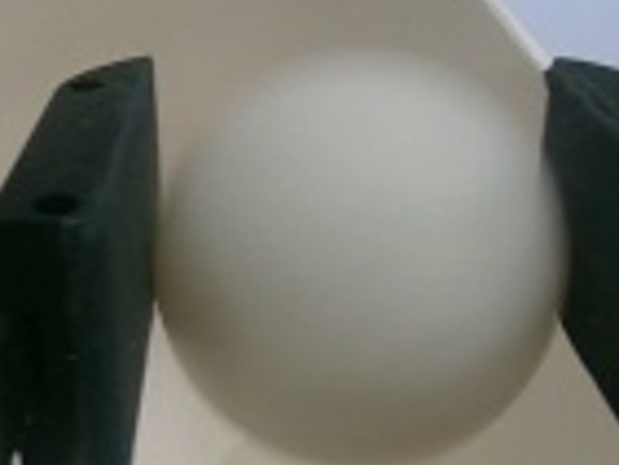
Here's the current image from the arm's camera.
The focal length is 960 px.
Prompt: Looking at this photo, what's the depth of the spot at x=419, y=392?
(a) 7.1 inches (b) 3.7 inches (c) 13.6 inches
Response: b

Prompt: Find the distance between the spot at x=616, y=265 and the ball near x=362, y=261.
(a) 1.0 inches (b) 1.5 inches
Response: a

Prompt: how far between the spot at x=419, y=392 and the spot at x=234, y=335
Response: 0.8 inches

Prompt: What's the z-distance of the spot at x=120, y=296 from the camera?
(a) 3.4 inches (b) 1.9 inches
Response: a

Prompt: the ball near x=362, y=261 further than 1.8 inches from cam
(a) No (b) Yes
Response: b

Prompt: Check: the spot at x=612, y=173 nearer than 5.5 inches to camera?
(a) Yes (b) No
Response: a

